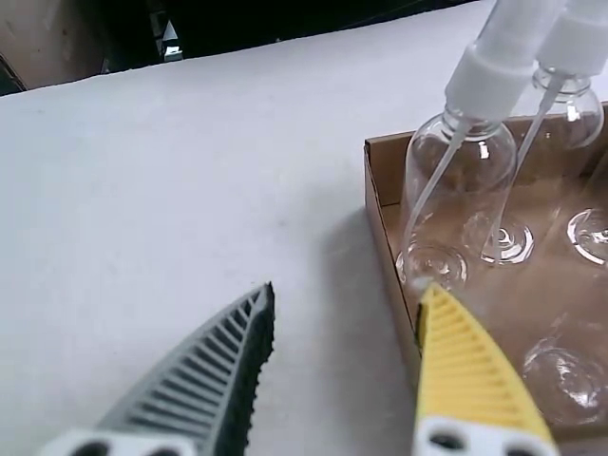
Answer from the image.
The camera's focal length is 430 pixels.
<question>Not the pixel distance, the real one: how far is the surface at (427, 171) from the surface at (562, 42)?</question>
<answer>68 millimetres.</answer>
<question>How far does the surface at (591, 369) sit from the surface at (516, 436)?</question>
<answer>152 millimetres.</answer>
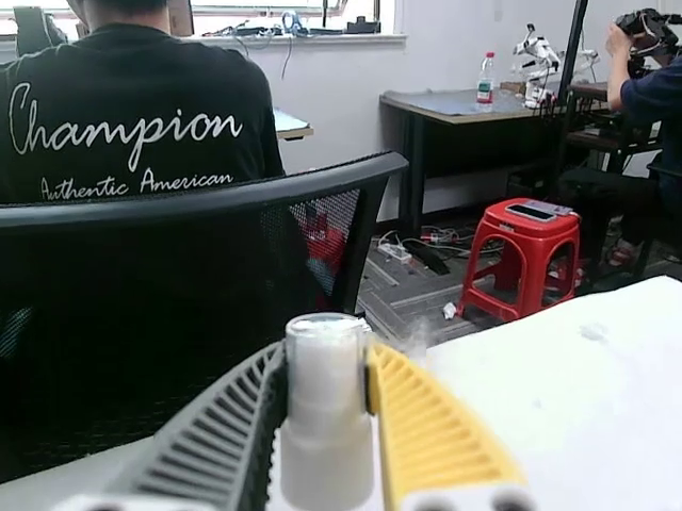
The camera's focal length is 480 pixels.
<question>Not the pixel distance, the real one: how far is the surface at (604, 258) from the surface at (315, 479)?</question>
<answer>1976 millimetres.</answer>
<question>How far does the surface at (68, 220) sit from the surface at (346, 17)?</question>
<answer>2019 millimetres.</answer>
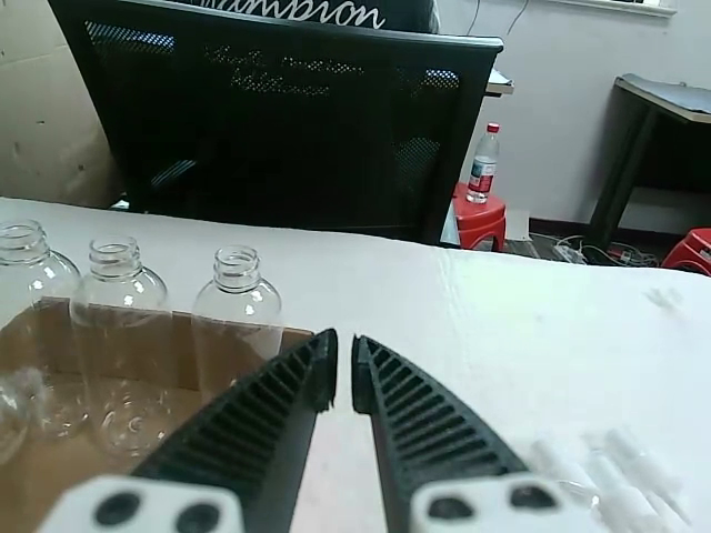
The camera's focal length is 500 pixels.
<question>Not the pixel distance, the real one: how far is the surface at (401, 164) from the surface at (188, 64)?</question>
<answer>261 millimetres.</answer>
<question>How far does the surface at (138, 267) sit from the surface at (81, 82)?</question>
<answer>1334 millimetres.</answer>
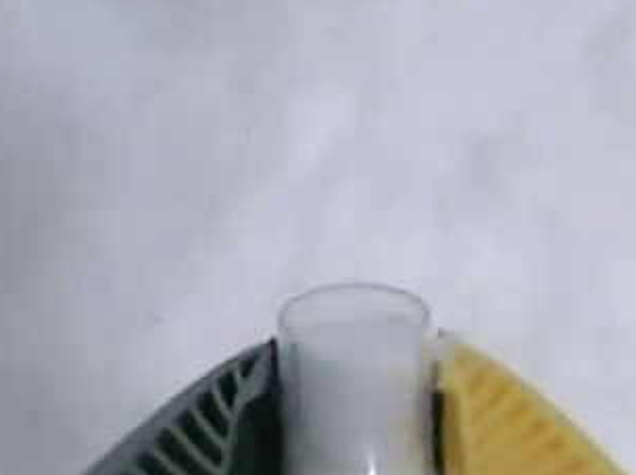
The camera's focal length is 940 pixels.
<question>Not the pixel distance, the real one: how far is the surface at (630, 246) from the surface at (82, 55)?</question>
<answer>118 millimetres.</answer>
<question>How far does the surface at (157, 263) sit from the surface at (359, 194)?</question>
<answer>46 millimetres.</answer>
